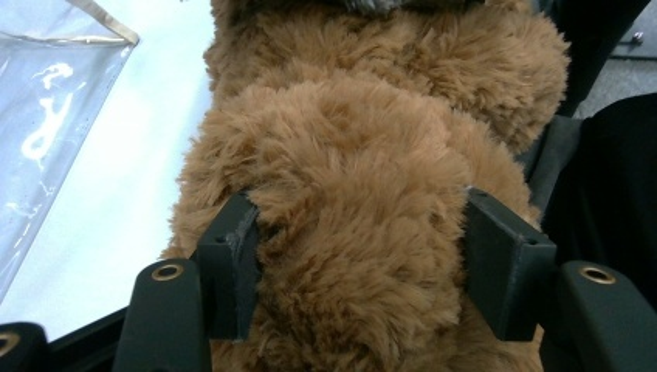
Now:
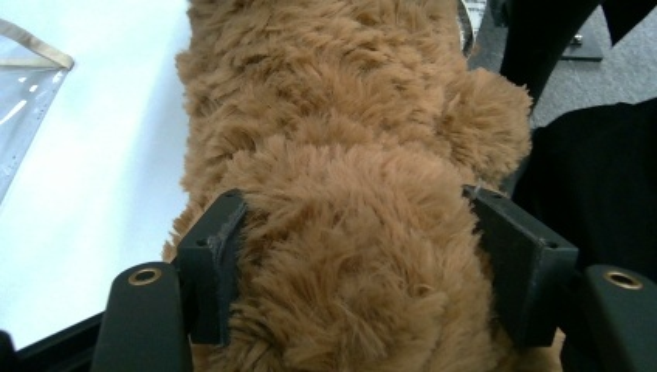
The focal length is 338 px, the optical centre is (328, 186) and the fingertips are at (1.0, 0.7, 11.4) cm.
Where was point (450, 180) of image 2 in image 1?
[509, 104]
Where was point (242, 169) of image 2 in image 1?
[312, 103]
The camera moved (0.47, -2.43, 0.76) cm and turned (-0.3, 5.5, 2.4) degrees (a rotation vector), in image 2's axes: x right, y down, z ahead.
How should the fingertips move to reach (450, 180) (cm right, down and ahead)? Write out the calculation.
In image 1: (509, 104)
Lens distortion: small
With the camera's turn undone = (509, 104) rotated by (0.3, -5.5, -2.4) degrees = (466, 99)
Disparity in y = 99 − 180 = -81 px
Pixels from centre = 99 − 186 = -87 px
Depth = (focal length × move down − pixels from centre × move ahead) / disparity = (338 × (-2.43) − (-87) × 0.76) / (-81) = (-821.34 − (-66.12)) / (-81) = -755.22 / (-81) = 9.3 cm
Right of the camera = (x − centre x) × depth / focal length = (450 − 328) × 9.3 / 338 = 3.4 cm
Down from the camera = (y − centre y) × depth / focal length = (180 − 186) × 9.3 / 338 = -0.2 cm
Offset = (right, down, depth) − fingertips = (3.4, -0.2, 9.3) − (1.0, 0.7, 11.4) = (2.4, -0.9, -2.1) cm
Between the fingers? maybe
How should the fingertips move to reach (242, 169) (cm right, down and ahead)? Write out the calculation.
In image 1: (312, 103)
Lens distortion: small
With the camera's turn undone = (312, 103) rotated by (0.3, -5.5, -2.4) degrees = (276, 102)
Disparity in y = 102 − 169 = -67 px
Pixels from centre = 102 − 186 = -84 px
Depth = (focal length × move down − pixels from centre × move ahead) / disparity = (338 × (-2.43) − (-84) × 0.76) / (-67) = (-821.34 − (-63.84)) / (-67) = -757.5 / (-67) = 11.3 cm
Right of the camera = (x − centre x) × depth / focal length = (242 − 328) × 11.3 / 338 = -2.9 cm
Down from the camera = (y − centre y) × depth / focal length = (169 − 186) × 11.3 / 338 = -0.6 cm
Offset = (right, down, depth) − fingertips = (-2.9, -0.6, 11.3) − (1.0, 0.7, 11.4) = (-3.9, -1.3, -0.1) cm
Between the fingers? maybe
